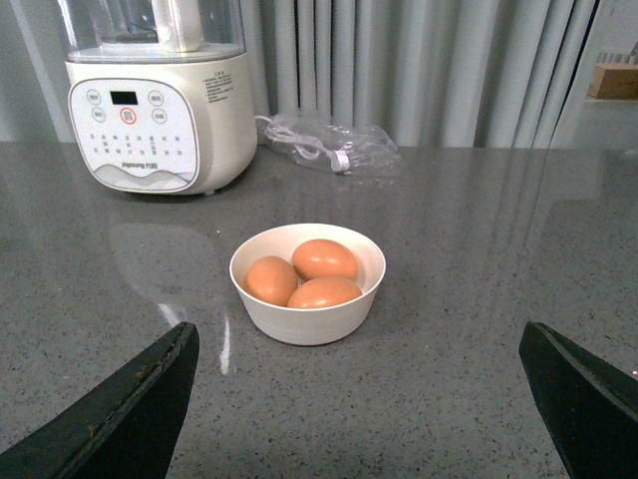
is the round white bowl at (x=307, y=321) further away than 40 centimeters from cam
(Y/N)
N.
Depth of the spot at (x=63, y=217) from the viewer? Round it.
About 48 centimeters.
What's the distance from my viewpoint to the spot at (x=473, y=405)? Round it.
About 25 centimeters.
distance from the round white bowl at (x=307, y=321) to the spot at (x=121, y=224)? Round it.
About 31 centimeters.
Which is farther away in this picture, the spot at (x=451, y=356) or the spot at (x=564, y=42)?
The spot at (x=564, y=42).
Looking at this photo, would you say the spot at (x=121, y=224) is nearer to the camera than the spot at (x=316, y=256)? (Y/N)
N.
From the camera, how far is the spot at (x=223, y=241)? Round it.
About 42 centimeters.
